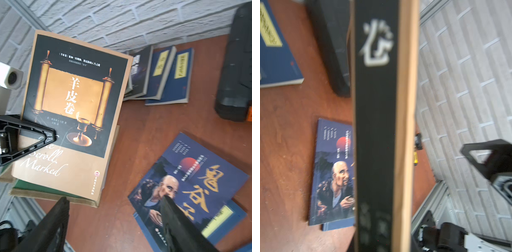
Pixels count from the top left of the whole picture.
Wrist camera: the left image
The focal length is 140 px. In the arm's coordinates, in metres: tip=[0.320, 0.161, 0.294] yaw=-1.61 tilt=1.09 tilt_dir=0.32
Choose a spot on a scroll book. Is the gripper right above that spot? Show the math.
Scroll book: pixel (73, 98)
Where the gripper would land: (192, 211)
Offset right in the picture ~ -0.098 m
Offset up in the picture ~ 0.142 m
Picture right, in the arm's axes = (cos(yaw), sin(yaw)) = (cos(-1.61), sin(-1.61)) = (-0.039, -0.999)
Picture up, in the arm's axes = (-sin(yaw), cos(yaw)) = (0.999, -0.039)
Move = offset right * picture right + offset up * picture up = -0.098 * (-0.039, -0.999) + 0.142 * (0.999, -0.039) = (0.146, 0.092) m
Target = tip + move = (0.320, 0.161) + (0.146, 0.092) = (0.466, 0.253) m
Length of the move = sqrt(0.146**2 + 0.092**2) = 0.173 m
Lined up (within 0.02 m)? 0.173 >= 0.02, so no
